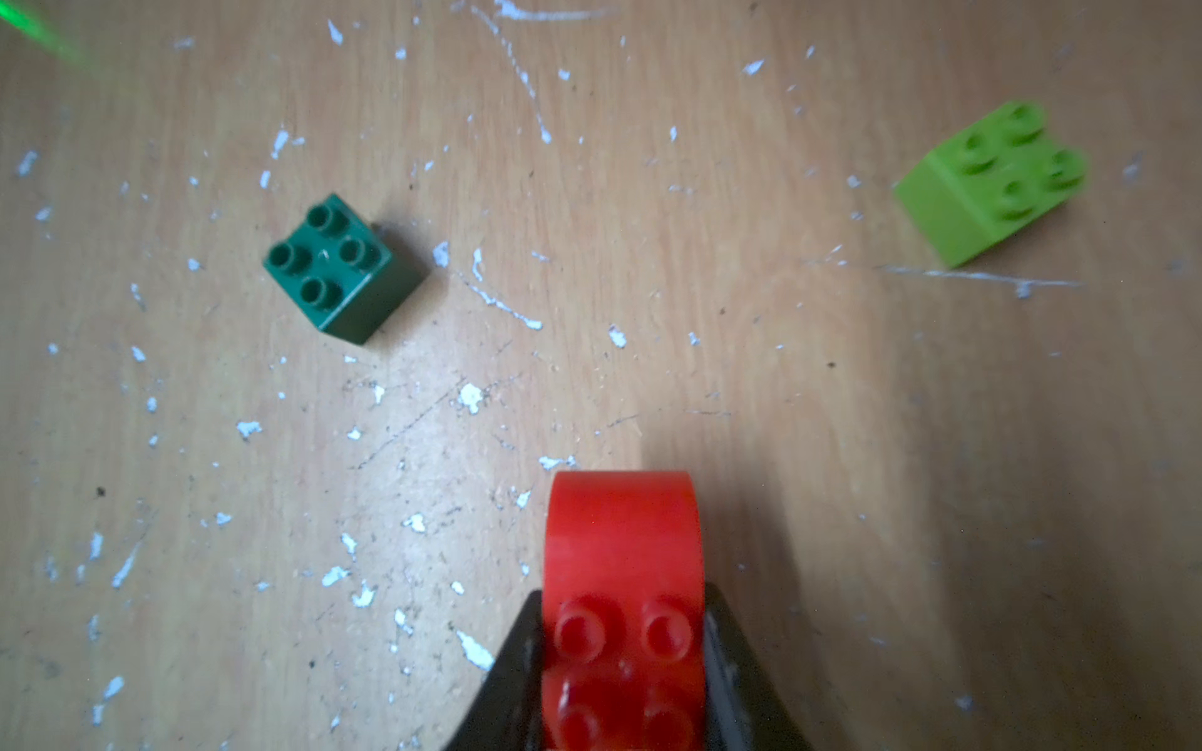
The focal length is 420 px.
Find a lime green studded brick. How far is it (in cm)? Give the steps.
Position in the image: (999, 173)
Endpoints: (961, 132), (1022, 226)
Apparent size = √((1022 − 961)² + (226 − 132)²) = 112 px
Real size ≈ 3.1 cm
Distance = focal length × real size / apparent size = 420 × 3.1 / 112 = 11.6 cm
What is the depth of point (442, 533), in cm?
13.4
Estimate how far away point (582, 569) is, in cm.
8.2
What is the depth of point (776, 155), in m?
0.15
